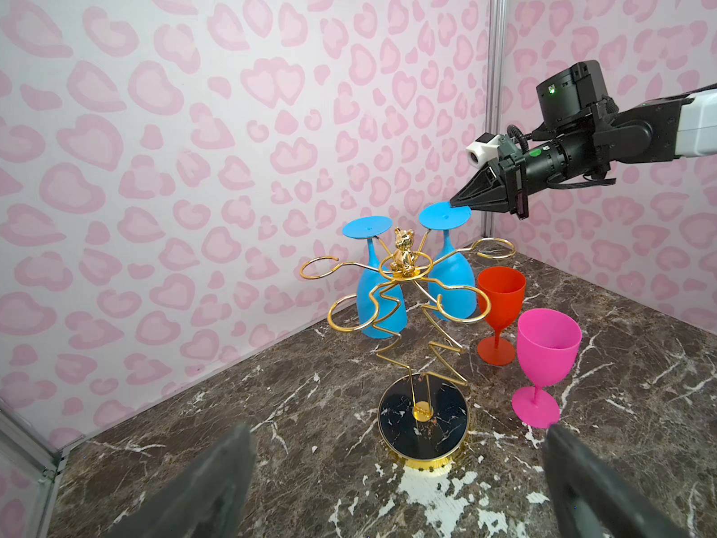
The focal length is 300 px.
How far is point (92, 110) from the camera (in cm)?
45.9
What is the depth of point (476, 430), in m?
0.497
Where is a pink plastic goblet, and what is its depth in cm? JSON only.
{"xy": [547, 329], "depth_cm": 47.2}
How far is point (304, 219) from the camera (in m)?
0.703
